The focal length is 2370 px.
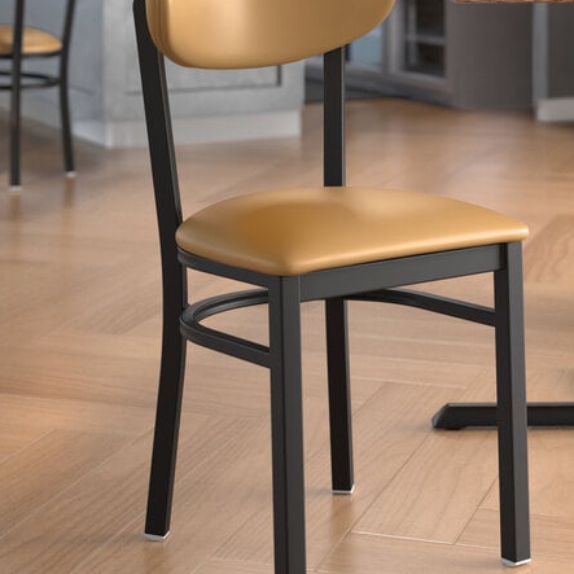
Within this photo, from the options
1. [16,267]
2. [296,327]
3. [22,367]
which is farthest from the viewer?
[16,267]

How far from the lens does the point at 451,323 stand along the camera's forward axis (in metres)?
5.15

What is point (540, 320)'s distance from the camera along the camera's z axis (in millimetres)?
5120

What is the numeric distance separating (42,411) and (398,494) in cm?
88

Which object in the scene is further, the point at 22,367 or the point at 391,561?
the point at 22,367

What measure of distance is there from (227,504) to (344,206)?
2.11ft

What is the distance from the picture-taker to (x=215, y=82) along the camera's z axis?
370 inches

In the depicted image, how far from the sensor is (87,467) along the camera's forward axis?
3.77m

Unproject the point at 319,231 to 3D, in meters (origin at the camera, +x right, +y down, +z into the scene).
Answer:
(0.04, -0.07, 2.88)

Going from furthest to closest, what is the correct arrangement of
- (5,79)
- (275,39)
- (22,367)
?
(5,79) > (22,367) > (275,39)

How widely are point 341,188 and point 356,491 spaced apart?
21.0 inches

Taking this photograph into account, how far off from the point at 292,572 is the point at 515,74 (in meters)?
8.12

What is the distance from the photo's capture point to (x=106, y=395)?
4.35 meters

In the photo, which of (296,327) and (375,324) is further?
(375,324)

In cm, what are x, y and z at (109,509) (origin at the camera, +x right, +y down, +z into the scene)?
(-26, 33, 350)

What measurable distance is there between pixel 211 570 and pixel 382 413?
3.46ft

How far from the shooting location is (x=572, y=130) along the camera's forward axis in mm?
9716

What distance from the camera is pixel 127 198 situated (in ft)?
24.3

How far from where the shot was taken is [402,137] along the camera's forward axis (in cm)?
934

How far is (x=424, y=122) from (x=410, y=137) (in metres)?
0.73

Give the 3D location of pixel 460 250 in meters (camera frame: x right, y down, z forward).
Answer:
(0.22, -0.05, 2.96)

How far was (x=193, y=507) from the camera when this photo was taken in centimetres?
351

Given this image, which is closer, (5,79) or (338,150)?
(338,150)
